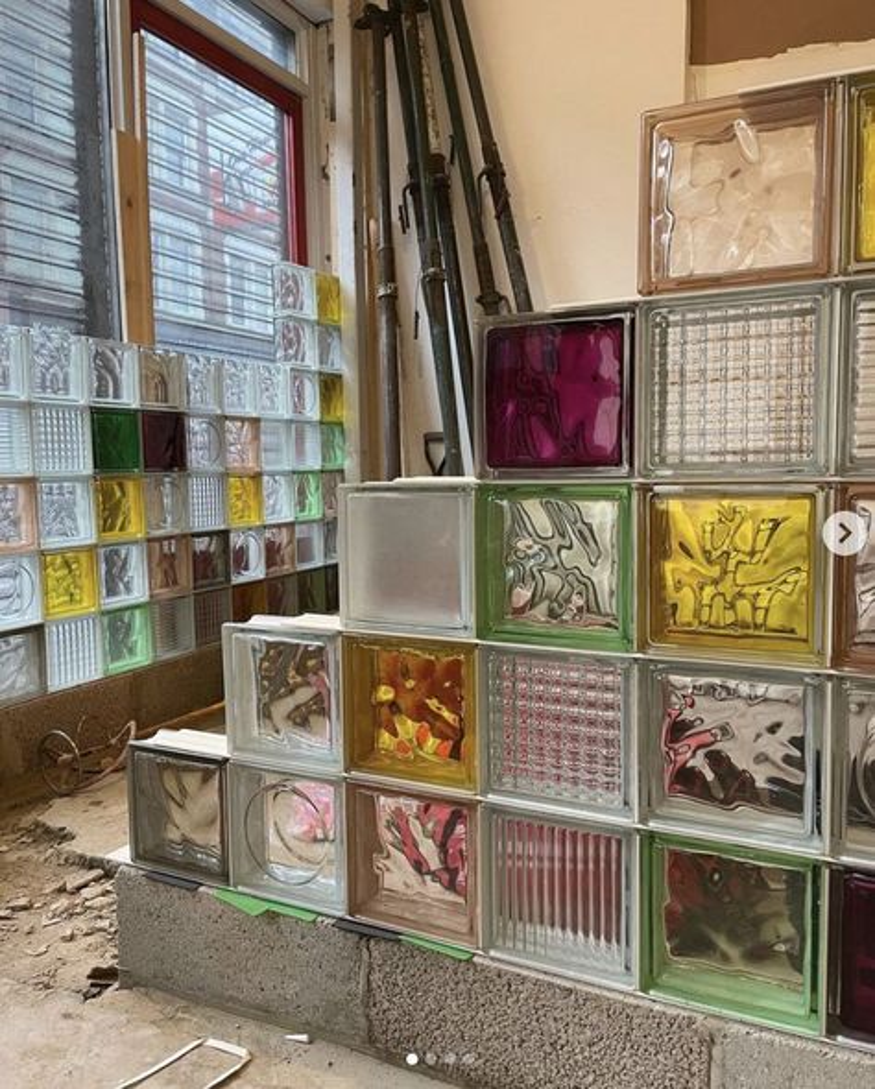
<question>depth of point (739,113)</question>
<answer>1.55 metres.</answer>
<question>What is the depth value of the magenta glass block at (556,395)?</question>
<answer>1.67 metres.</answer>
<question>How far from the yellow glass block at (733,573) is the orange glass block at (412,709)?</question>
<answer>0.45 metres.</answer>
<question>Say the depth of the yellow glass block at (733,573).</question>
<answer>1.58 metres.</answer>
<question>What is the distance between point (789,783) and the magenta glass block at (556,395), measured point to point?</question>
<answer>0.51 metres.</answer>
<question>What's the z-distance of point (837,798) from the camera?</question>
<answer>1.55 metres.</answer>
